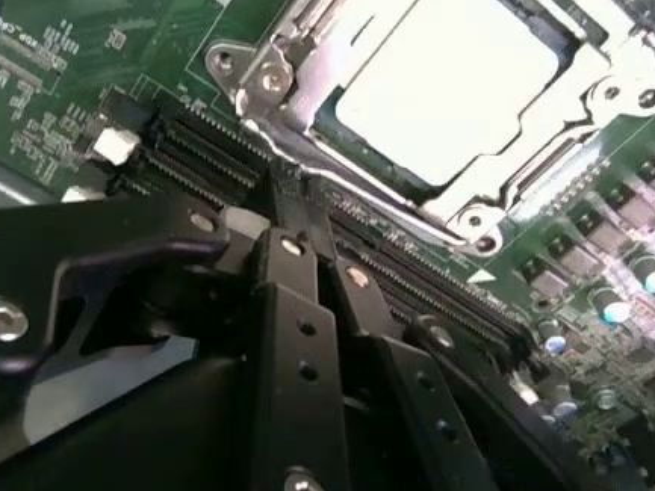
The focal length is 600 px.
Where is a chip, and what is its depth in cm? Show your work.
Pixel: (453, 65)
Opposite edges: (391, 159), (511, 13)
Span in pixels = √((511 − 391)² + (159 − 13)²) = 189 px
Actual span ≈ 4.3 cm
Distance from the camera = focal length × actual span ÷ span in pixels = 600 × 4.3 ÷ 189 = 13.7 cm
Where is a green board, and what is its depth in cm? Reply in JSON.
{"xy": [129, 14], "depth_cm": 14.9}
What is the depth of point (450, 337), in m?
0.117
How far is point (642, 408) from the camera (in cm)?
21.2
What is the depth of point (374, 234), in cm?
17.8
